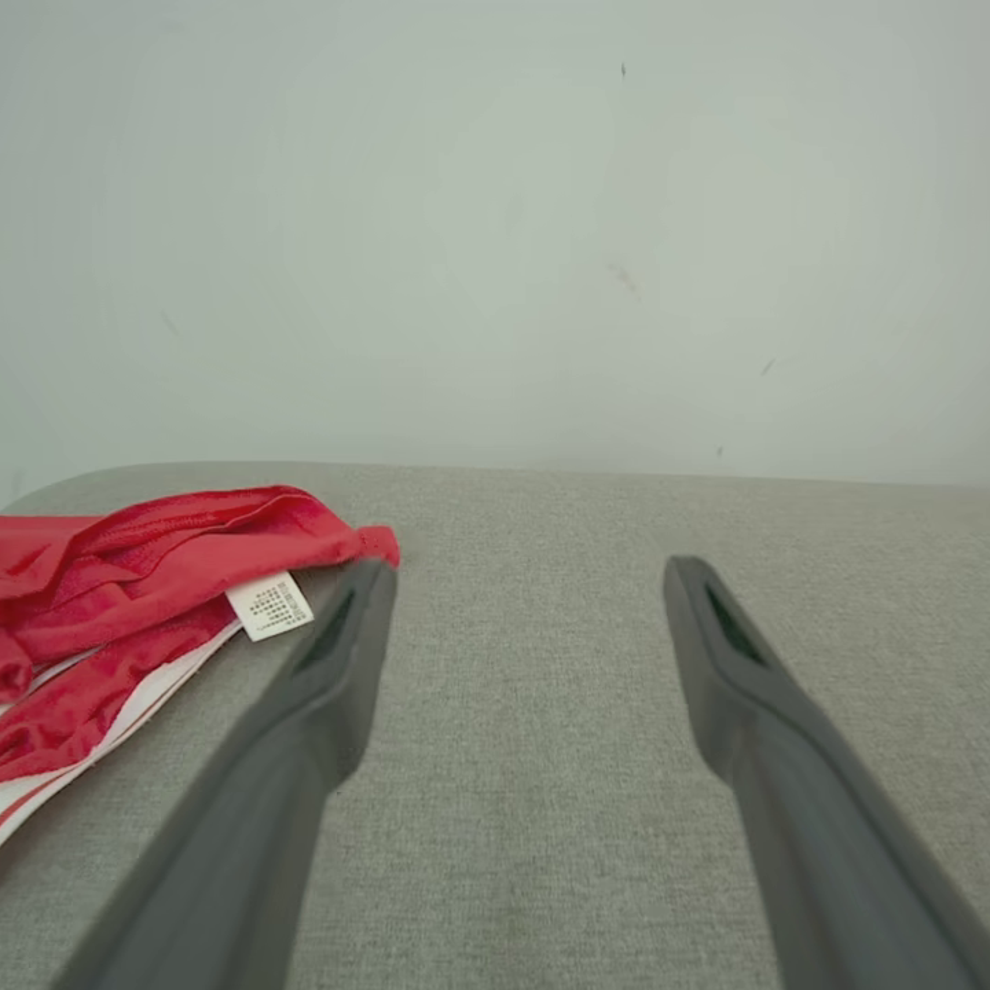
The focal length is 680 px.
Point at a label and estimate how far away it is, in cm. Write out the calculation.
Pixel: (270, 605)
Opposite edges: (238, 617), (303, 594)
Size in pixels = sqrt((303 - 238)^2 + (617 - 594)^2) = 69 px
True size ≈ 2.7 cm
Distance = focal length * true size / size in pixels = 680 * 2.7 / 69 = 26.6 cm
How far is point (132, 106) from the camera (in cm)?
54.1
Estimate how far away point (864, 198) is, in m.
0.601
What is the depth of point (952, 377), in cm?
69.2
